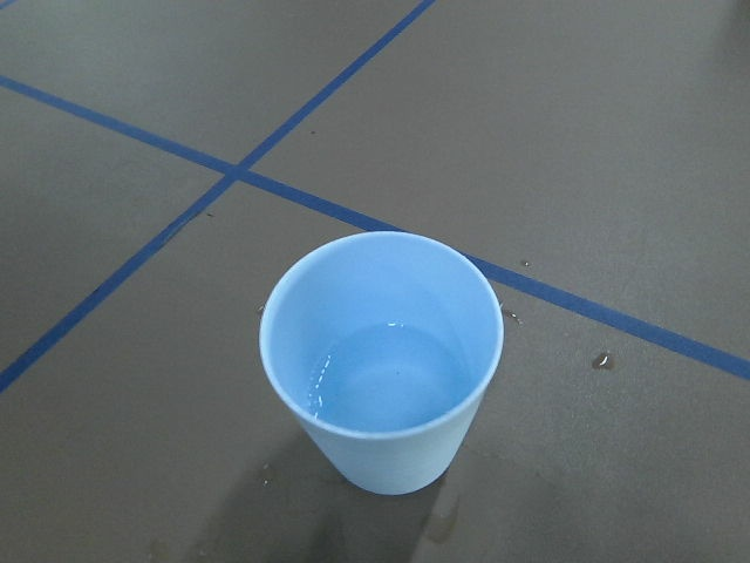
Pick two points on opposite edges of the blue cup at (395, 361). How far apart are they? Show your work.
Physical size ~ 7.7 cm
Opposite edges: (268, 298), (478, 403)
Size in pixels = sqrt((478 - 268)**2 + (403 - 298)**2) = 235 px
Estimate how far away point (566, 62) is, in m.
0.405
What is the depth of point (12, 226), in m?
0.337
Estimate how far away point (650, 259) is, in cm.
28.2
